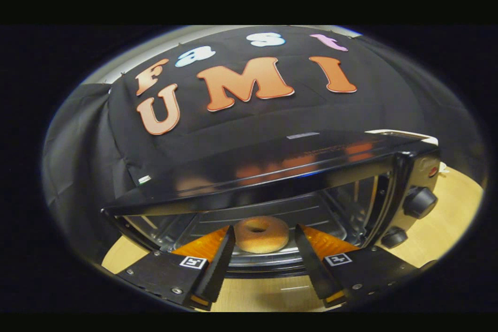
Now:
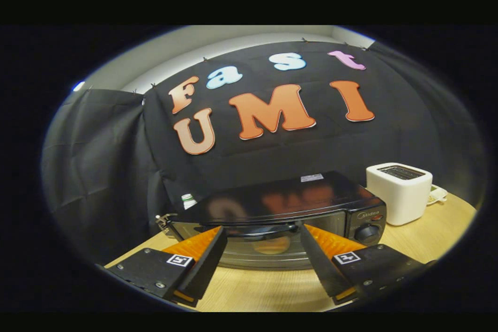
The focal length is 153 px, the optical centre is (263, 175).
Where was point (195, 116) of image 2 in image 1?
[159, 94]
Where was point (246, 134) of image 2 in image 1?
[214, 105]
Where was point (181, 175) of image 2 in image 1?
[147, 160]
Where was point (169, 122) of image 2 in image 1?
[132, 105]
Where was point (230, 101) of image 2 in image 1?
[198, 74]
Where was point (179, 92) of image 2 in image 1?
[146, 74]
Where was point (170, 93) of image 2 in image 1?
[137, 77]
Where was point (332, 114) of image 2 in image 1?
[312, 84]
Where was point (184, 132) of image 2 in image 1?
[147, 113]
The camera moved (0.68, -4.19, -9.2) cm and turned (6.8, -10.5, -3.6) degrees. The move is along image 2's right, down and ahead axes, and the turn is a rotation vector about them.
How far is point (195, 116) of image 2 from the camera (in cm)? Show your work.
Match in image 1: (159, 94)
Lens distortion: too large to triangulate
Estimated depth ~ 74.4 cm
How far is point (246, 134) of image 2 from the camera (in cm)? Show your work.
Match in image 1: (214, 105)
Lens distortion: too large to triangulate
Estimated depth ~ 71.4 cm
